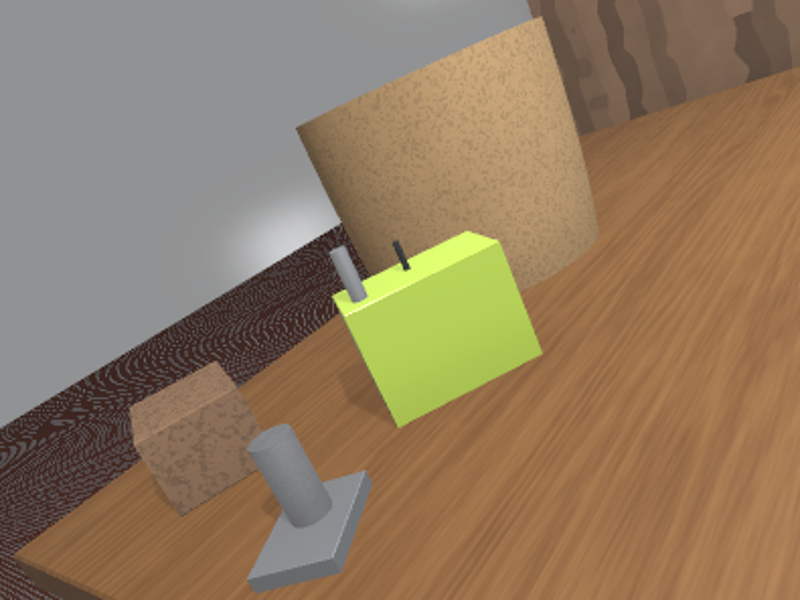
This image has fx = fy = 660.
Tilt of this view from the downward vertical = 75 degrees
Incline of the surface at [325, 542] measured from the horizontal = 1 degree
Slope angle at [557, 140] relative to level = 88 degrees
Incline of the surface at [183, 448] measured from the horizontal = 90 degrees
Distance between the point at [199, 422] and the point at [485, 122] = 27.3 cm
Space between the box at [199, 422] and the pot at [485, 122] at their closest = 14.8 cm
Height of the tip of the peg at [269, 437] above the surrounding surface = 4.4 cm
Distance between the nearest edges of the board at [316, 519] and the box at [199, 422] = 6.9 cm
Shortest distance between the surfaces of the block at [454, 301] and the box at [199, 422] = 7.4 cm
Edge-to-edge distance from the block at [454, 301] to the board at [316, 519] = 5.2 cm
